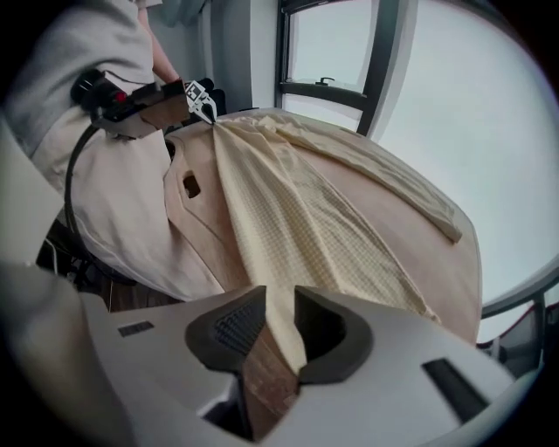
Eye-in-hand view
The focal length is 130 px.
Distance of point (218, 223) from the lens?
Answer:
18.9 centimetres
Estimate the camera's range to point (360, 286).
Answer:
13.9 centimetres
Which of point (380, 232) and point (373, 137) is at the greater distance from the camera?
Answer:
point (373, 137)
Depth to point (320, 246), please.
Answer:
16.2 centimetres
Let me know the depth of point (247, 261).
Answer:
15.3 centimetres
